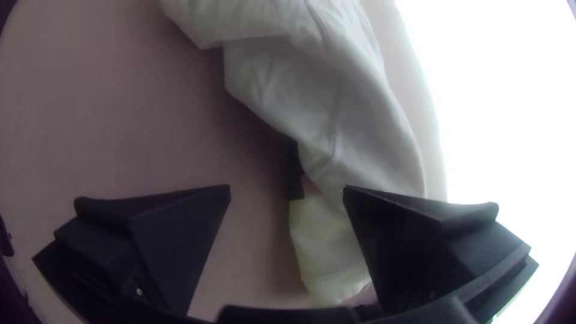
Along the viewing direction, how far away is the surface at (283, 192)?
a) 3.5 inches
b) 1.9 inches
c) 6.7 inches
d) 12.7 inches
c) 6.7 inches
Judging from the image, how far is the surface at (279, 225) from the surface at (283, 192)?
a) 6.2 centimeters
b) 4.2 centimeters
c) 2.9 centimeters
c) 2.9 centimeters
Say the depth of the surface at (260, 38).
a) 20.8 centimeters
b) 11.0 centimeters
b) 11.0 centimeters
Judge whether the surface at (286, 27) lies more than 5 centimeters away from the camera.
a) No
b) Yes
b) Yes
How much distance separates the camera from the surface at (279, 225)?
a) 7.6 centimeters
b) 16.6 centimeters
b) 16.6 centimeters
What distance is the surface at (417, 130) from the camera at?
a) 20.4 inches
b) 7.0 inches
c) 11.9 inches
c) 11.9 inches
